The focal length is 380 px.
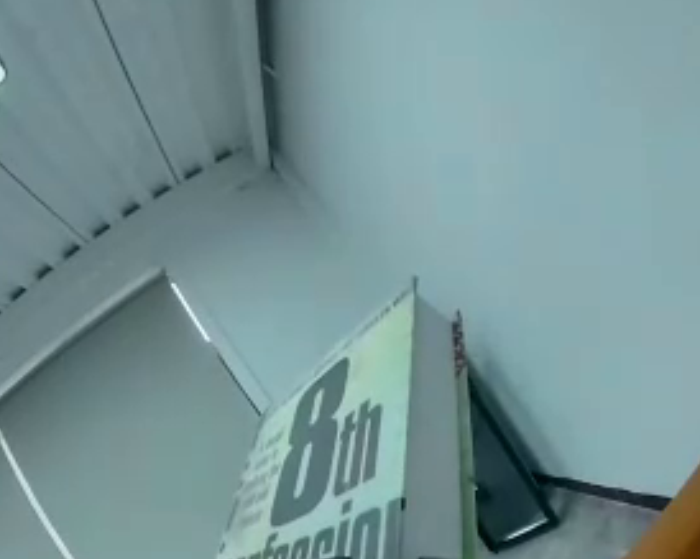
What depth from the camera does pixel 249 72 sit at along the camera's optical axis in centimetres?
224.0

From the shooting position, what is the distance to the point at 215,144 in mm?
2744

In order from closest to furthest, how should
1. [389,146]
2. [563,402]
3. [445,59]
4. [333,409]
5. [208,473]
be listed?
[333,409]
[445,59]
[563,402]
[389,146]
[208,473]

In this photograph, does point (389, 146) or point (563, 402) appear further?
point (389, 146)

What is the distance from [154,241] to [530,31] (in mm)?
2577

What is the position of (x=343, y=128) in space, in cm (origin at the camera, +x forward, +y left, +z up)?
(174.9, 3.4, 67.4)

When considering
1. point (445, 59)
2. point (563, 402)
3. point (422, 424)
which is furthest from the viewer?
point (563, 402)

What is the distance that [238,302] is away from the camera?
2.503 m

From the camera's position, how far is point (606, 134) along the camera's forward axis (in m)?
0.696

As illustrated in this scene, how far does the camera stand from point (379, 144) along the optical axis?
5.131 ft

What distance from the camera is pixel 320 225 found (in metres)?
2.659

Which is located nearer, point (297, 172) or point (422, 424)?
point (422, 424)

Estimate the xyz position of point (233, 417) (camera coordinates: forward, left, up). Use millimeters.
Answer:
(2289, 750, -839)

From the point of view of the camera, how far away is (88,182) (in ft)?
7.318

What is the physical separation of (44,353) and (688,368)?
3.366m

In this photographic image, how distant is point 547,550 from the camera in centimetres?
120.3

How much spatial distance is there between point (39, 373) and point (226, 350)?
1466 millimetres

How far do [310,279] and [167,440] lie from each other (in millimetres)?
1395

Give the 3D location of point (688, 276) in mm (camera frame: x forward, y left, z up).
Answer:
(639, -691, 44)

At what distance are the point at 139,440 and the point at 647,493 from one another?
2.779m

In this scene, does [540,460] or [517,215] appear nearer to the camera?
[517,215]

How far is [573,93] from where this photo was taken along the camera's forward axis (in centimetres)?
72.3

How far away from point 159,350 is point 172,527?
1.157 m
